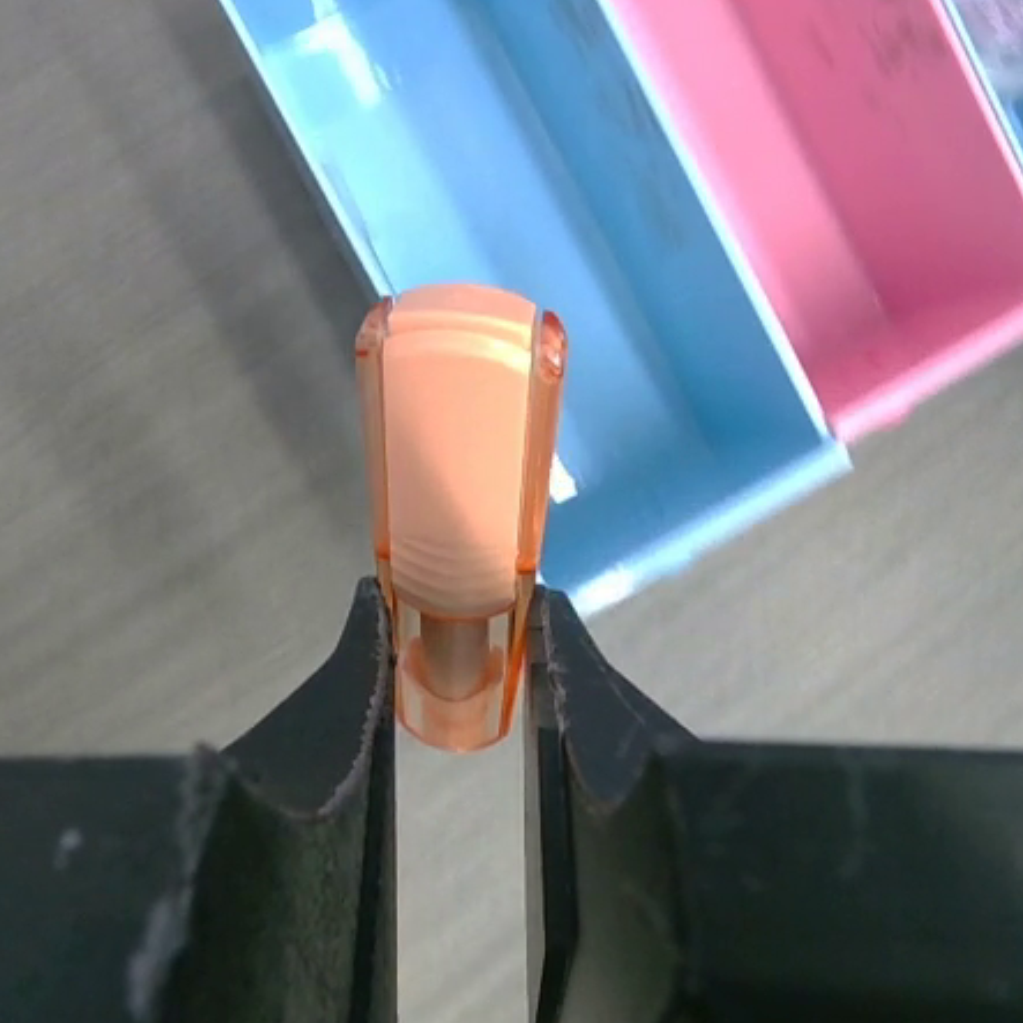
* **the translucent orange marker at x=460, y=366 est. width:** 24 mm
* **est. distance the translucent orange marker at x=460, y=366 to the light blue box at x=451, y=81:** 176 mm
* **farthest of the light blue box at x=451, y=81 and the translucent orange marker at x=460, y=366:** The light blue box
